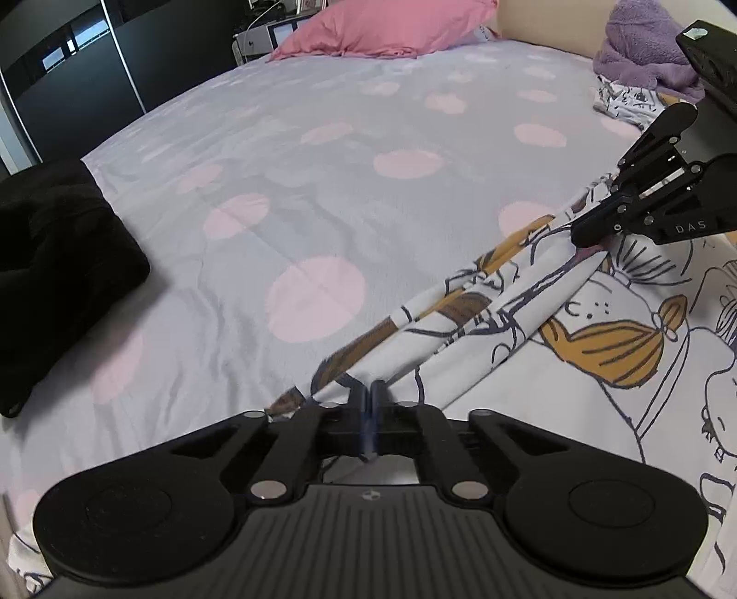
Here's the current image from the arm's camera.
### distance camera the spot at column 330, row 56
About 83.2 cm.

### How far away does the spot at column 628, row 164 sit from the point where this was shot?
About 18.4 cm.

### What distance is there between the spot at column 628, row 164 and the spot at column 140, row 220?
About 51.9 cm.

